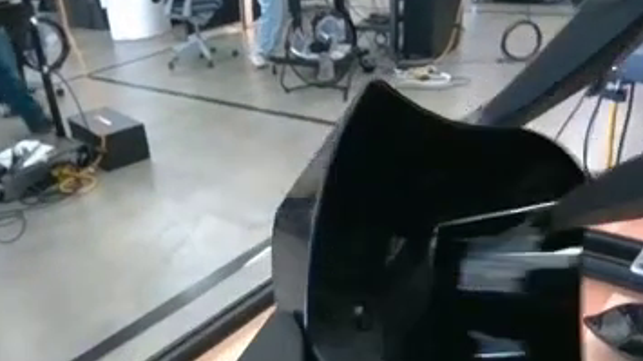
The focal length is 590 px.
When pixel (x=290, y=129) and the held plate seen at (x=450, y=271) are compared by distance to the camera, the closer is the held plate seen at (x=450, y=271).
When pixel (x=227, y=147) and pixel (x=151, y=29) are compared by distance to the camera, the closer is pixel (x=227, y=147).
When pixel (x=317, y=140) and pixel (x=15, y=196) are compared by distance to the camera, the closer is pixel (x=15, y=196).
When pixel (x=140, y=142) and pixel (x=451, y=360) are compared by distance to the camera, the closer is pixel (x=451, y=360).
